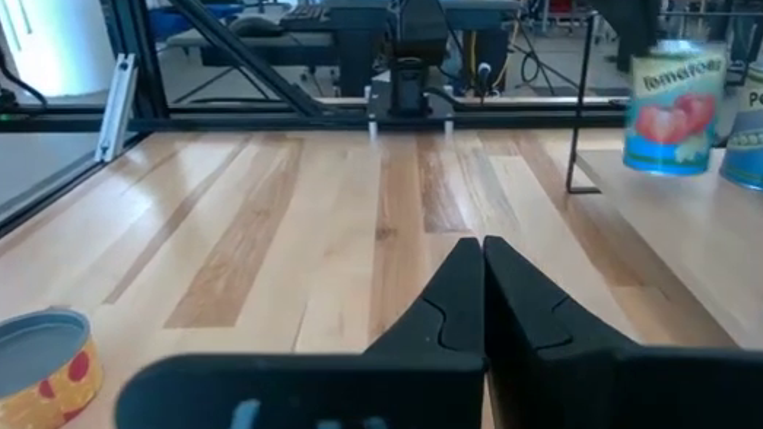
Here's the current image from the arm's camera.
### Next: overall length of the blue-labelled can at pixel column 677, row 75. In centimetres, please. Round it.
10 cm

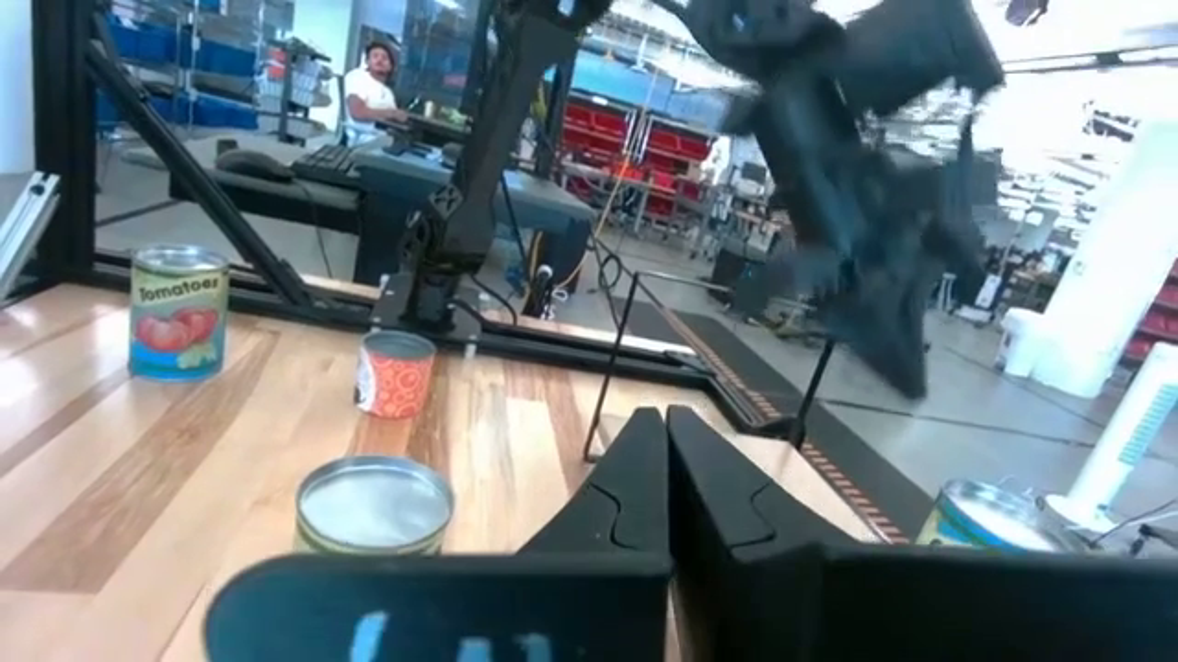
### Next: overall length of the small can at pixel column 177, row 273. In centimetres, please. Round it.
11 cm

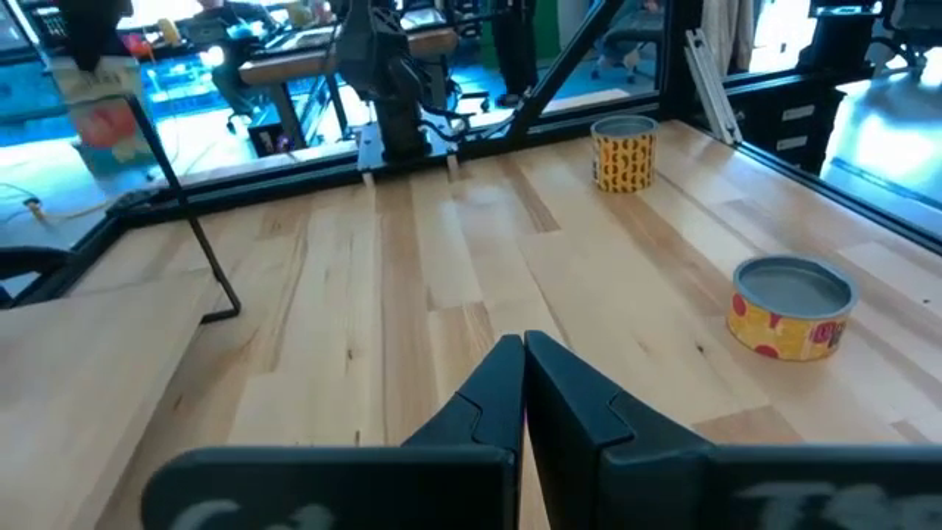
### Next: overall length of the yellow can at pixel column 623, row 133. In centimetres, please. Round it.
8 cm

